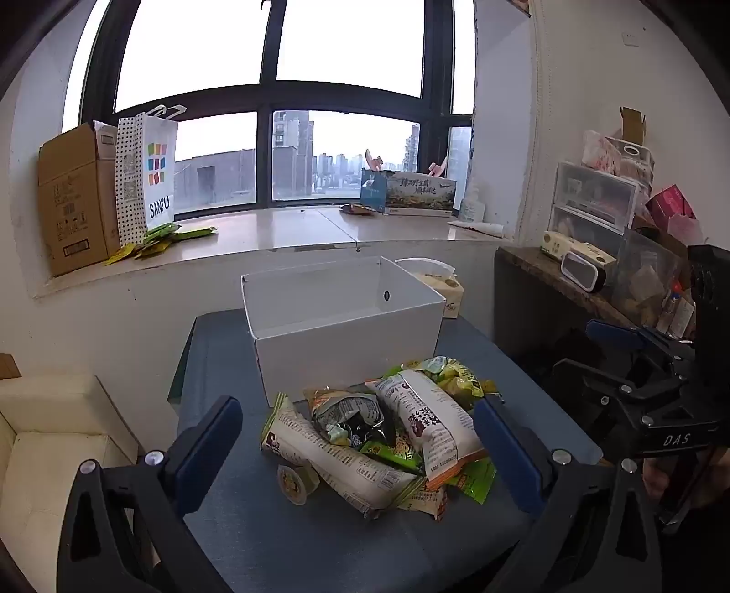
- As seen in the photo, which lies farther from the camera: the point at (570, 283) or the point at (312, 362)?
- The point at (570, 283).
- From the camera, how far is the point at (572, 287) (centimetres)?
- 56.0 centimetres.
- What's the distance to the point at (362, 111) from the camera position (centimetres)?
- 92.6 centimetres.
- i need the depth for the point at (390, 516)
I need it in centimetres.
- 24.7 centimetres.
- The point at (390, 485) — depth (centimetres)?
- 23.8 centimetres.
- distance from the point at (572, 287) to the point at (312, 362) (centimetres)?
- 64.8 centimetres.
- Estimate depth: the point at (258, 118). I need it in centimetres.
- 81.7 centimetres.
